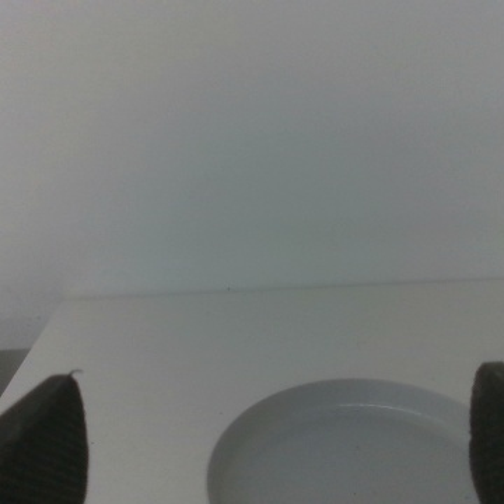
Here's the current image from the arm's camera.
<question>Would a 10cm advance of the TCP along its approach vector fall short of the grey-blue bowl at pixel (349, 447)? True or false?</question>
<answer>True.</answer>
<question>Where does the grey-blue bowl at pixel (349, 447) sit laterally compared with the fingertips? Give it in centimeters. No need to be exact.</question>
<answer>right: 6</answer>
<question>For the gripper to line up with the grey-blue bowl at pixel (349, 447), what vertical move in the gripper's own frame is needed? Give it in centimeters. No need to be exact.</question>
<answer>down: 20</answer>
